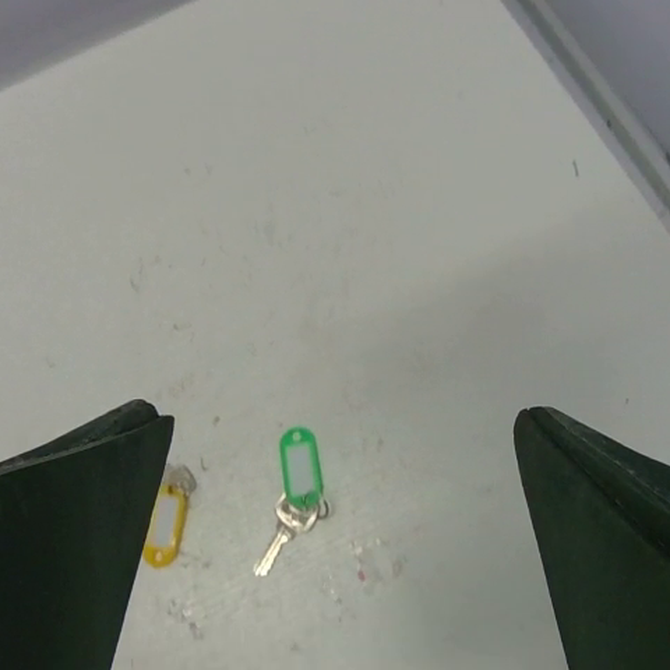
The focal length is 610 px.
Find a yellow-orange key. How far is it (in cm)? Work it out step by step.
Position in the image: (164, 540)
Edges: (156, 567), (177, 488)
Span in the image = √((177 − 156)² + (567 − 488)²) = 82 px
Physical span ≈ 4.8 cm
Distance = focal length × physical span ÷ span in the image = 610 × 4.8 ÷ 82 = 35.7 cm
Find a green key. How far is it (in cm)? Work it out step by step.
Position in the image: (299, 443)
Edges: (296, 427), (306, 509)
Span in the image = √((306 − 296)² + (509 − 427)²) = 83 px
Physical span ≈ 5.0 cm
Distance = focal length × physical span ÷ span in the image = 610 × 5.0 ÷ 83 = 36.7 cm
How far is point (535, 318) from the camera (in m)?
0.38
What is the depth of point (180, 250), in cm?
43.9
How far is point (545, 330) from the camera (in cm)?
37.4
